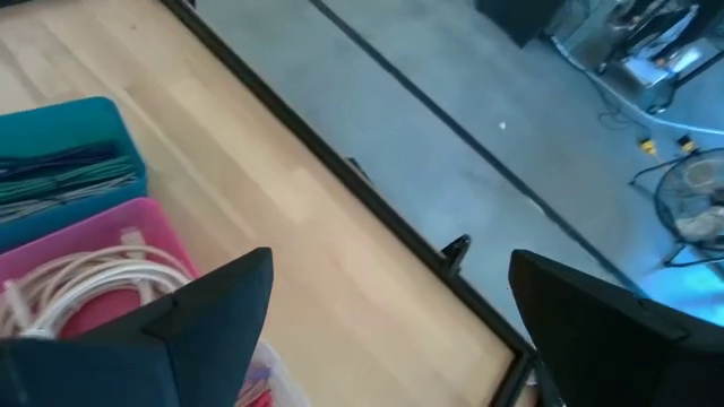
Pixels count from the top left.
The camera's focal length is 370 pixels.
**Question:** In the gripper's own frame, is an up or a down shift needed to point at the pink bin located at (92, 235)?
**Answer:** down

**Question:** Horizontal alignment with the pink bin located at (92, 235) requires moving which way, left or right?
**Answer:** left

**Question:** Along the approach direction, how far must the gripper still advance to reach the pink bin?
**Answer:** 244 mm

